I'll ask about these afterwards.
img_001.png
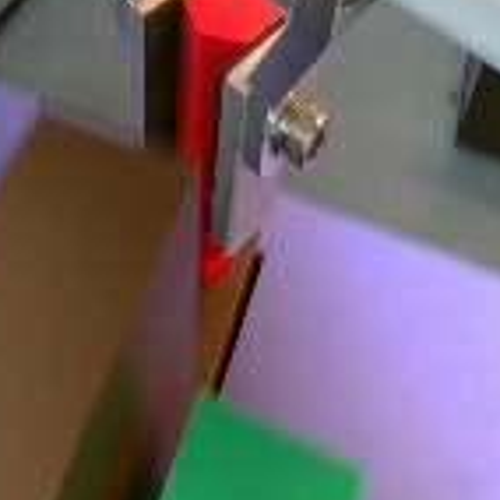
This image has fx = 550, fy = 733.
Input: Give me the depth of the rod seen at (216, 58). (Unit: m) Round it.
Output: 0.13 metres
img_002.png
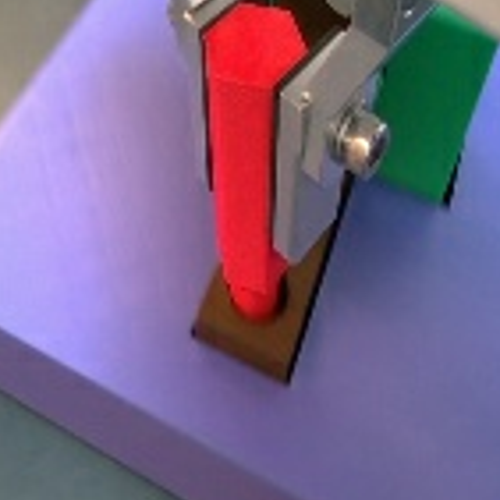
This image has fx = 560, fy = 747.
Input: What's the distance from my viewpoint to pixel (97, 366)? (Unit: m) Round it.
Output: 0.17 metres
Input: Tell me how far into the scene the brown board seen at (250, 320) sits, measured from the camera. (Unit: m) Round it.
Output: 0.17 metres
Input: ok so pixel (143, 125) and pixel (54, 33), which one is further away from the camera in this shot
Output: Pixel (54, 33)
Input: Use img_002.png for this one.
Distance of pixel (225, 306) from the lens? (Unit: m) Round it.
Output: 0.17 metres
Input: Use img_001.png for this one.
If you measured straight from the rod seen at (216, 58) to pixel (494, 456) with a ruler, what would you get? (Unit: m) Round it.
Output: 0.11 metres
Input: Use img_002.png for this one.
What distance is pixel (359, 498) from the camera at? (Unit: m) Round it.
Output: 0.15 metres
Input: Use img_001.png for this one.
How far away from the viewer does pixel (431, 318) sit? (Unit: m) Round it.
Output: 0.18 metres
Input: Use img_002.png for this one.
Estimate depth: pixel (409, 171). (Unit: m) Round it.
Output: 0.20 metres
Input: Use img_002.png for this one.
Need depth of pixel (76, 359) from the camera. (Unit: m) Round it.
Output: 0.17 metres
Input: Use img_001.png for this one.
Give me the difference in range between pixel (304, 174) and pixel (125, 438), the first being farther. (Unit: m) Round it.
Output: 0.21 metres
